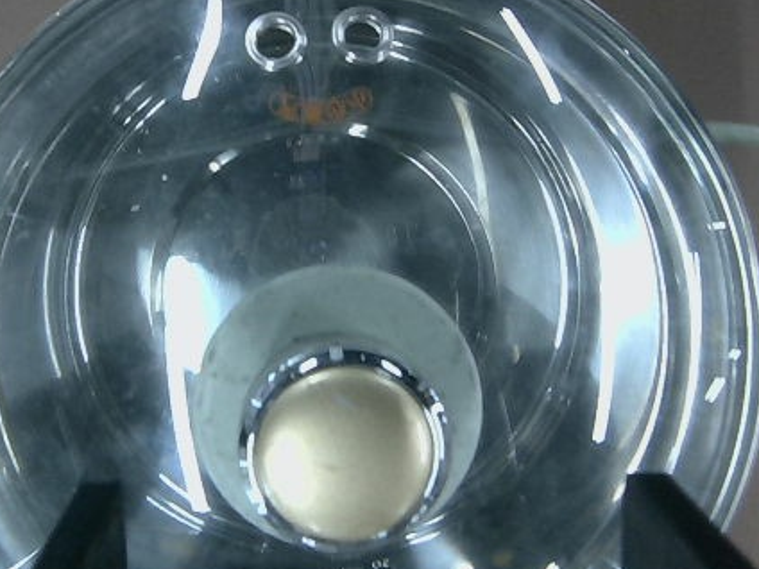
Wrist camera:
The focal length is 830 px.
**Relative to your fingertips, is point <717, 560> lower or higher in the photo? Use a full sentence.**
In the photo, point <717, 560> appears lower than the fingertips.

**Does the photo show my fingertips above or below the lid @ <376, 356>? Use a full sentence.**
In the photo, the fingertips are below the lid @ <376, 356>.

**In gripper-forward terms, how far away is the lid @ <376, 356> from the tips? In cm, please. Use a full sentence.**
The lid @ <376, 356> lies ahead of the gripper tips, along the gripper axis, by 1.5 cm.

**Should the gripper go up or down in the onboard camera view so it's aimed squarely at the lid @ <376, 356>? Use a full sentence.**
From the wrist cam's viewpoint, getting the tool on the lid @ <376, 356> means going up.

